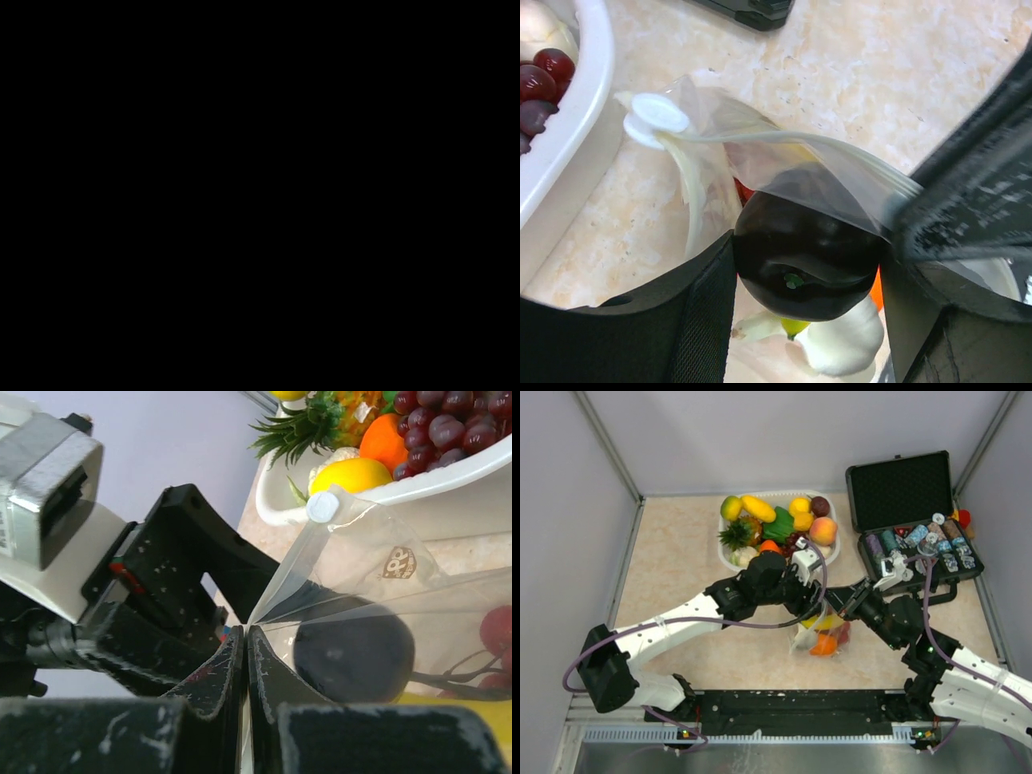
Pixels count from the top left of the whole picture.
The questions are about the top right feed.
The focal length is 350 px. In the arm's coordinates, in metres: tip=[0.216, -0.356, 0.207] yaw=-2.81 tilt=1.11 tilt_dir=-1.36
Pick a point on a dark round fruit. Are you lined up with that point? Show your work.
Dark round fruit: pixel (803, 275)
Where the gripper would land if it went straight down: (811, 236)
Offset right in the image ≈ -0.009 m
Offset up in the image ≈ -0.017 m
Image right, in the arm's axes = (cos(yaw), sin(yaw)) = (cos(-2.81), sin(-2.81)) = (-0.946, -0.326)
Image up, in the arm's axes = (-sin(yaw), cos(yaw)) = (0.326, -0.946)
Move = offset right × image right + offset up × image up = -0.009 × (-0.946, -0.326) + (-0.017) × (0.326, -0.946) = (0.003, 0.019) m
Goal = tip + move = (0.216, -0.356) + (0.003, 0.019) = (0.219, -0.337) m
Distance to move = √(0.003² + 0.019²) = 0.019 m
Lined up (within 0.02 m)? 0.019 < 0.02, so yes
